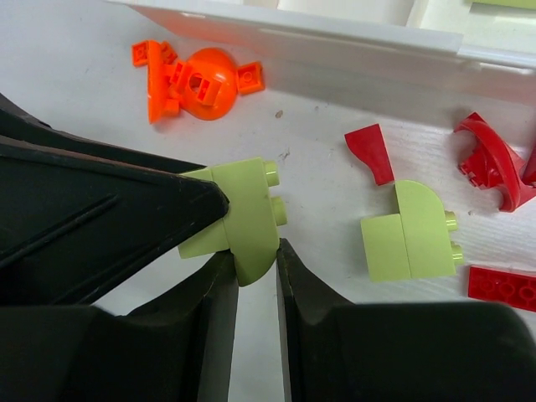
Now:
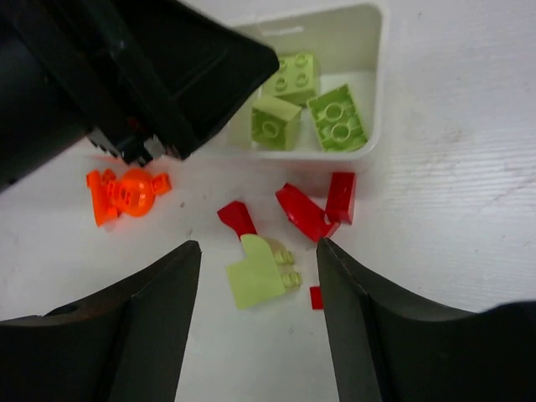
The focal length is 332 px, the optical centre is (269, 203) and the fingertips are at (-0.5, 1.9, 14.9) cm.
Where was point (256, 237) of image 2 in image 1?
[420, 187]
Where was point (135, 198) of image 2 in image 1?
[213, 91]
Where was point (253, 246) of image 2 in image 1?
[415, 199]
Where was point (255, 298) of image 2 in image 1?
[405, 271]
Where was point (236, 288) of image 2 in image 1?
[375, 252]
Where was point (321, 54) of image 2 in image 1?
out of view
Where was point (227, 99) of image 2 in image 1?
out of view
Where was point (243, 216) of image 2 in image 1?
[382, 149]
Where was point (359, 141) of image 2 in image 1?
out of view
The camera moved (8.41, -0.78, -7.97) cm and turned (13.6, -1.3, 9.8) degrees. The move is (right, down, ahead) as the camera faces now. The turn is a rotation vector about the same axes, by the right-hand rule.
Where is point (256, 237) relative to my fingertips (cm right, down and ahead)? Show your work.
In image 1: (420, 187)
Lens distortion: small
Without the rotation = (420, 187) rotated by (-13.6, 1.3, -9.8) degrees = (432, 240)
Disparity in x = 432 - 256 = 176 px
Pixels from centre = 432 - 269 = 163 px
Depth = (focal length × move right - pixels from centre × move ahead) / disparity = (332 × 8.41 - 163 × (-7.97)) / 176 = (2792.12 - (-1299.11)) / 176 = 4091.23 / 176 = 23.2 cm
Right of the camera = (x - centre x) × depth / focal length = (256 - 269) × 23.2 / 332 = -0.9 cm
Down from the camera = (y - centre y) × depth / focal length = (237 - 203) × 23.2 / 332 = 2.4 cm
From the fingertips = (right, down, depth) - fingertips = (-0.9, 2.4, 23.2) - (-0.5, 1.9, 14.9) = (-0.4, 0.5, 8.3) cm
Would the fingertips close on that exact spot? no
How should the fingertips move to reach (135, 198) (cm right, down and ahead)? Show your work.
In image 1: (213, 91)
Lens distortion: small
Without the rotation = (213, 91) rotated by (-13.6, 1.3, -9.8) degrees = (212, 183)
Disparity in x = 212 - 135 = 77 px
Pixels from centre = 212 - 269 = -57 px
Depth = (focal length × move right - pixels from centre × move ahead) / disparity = (332 × 8.41 - (-57) × (-7.97)) / 77 = (2792.12 - 454.29) / 77 = 2337.83 / 77 = 30.4 cm
Right of the camera = (x - centre x) × depth / focal length = (135 - 269) × 30.4 / 332 = -12.3 cm
Down from the camera = (y - centre y) × depth / focal length = (198 - 203) × 30.4 / 332 = -0.5 cm
From the fingertips = (right, down, depth) - fingertips = (-12.3, -0.5, 30.4) - (-0.5, 1.9, 14.9) = (-11.8, -2.4, 15.5) cm
Would the fingertips close on that exact spot? no
